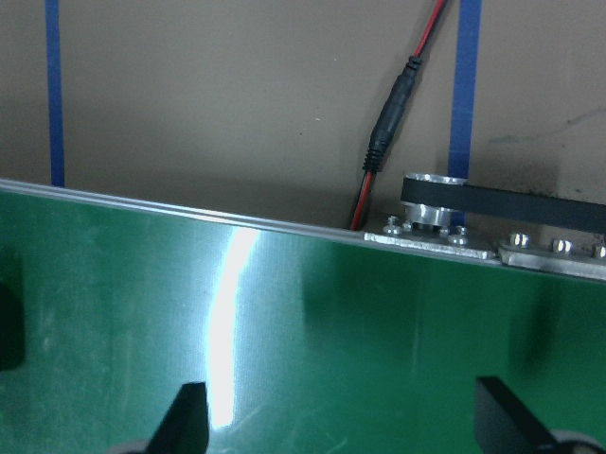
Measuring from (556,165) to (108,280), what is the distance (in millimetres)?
220

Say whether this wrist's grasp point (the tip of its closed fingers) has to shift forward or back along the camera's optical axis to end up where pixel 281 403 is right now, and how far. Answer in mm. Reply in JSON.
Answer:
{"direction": "forward", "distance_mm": 29}

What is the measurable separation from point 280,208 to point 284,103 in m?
0.058

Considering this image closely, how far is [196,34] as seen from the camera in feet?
0.813

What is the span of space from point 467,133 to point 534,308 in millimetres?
98

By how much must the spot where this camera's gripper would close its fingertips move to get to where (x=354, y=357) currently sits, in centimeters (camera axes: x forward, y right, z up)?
(1.8, 0.8, 0.6)

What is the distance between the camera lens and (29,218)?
0.208m

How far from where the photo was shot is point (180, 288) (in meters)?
0.193

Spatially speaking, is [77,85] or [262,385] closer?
[262,385]

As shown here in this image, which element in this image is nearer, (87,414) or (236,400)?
(236,400)

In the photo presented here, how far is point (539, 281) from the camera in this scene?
0.506 feet

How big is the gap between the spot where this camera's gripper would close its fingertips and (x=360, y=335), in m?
0.024

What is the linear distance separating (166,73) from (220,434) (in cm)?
19.7

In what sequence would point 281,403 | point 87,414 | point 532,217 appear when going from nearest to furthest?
point 532,217
point 281,403
point 87,414

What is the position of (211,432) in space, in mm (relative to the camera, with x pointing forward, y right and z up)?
(199, -44, -95)

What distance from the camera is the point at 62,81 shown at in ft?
0.895

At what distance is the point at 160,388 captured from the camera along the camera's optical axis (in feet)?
0.666

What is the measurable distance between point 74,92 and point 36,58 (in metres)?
0.035

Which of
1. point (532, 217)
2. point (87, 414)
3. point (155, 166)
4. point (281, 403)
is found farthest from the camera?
point (155, 166)

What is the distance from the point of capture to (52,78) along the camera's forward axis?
27.4 cm

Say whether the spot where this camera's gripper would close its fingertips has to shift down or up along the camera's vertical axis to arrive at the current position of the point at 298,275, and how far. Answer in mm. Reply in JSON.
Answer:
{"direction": "up", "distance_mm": 39}

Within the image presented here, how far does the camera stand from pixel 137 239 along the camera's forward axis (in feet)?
0.641

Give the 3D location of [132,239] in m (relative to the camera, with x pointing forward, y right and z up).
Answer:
(0.196, -0.079, -0.007)

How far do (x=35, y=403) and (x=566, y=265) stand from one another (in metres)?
0.253

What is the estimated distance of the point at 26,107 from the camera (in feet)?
0.924

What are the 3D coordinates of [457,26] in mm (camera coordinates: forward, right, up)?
(215, 73, 98)

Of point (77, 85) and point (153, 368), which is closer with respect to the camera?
point (153, 368)
